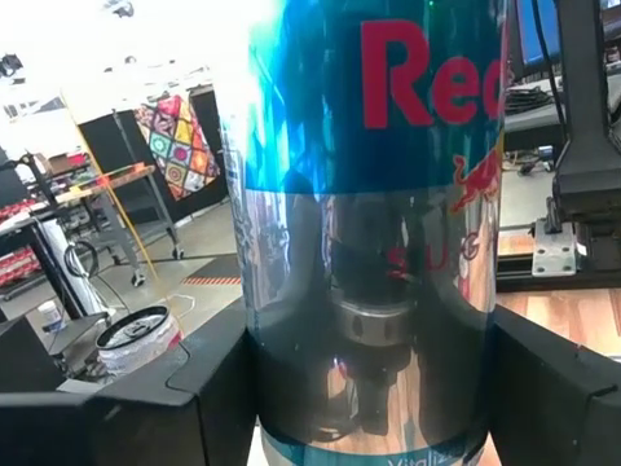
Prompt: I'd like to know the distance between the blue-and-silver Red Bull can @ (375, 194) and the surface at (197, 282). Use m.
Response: Best guess: 3.67 metres.

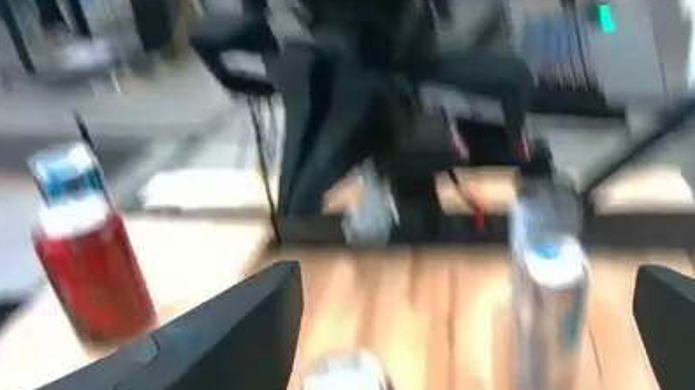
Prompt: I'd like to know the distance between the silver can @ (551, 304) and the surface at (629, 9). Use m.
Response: Best guess: 1.18 metres.

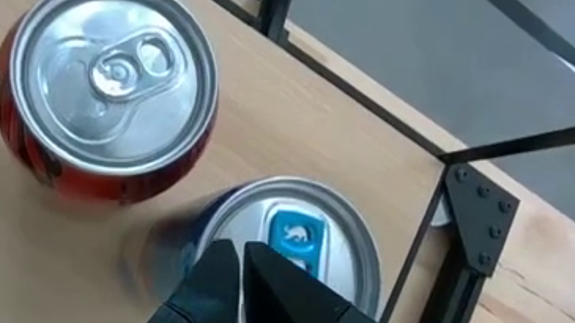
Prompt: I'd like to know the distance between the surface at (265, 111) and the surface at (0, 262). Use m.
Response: Best guess: 0.16 metres.

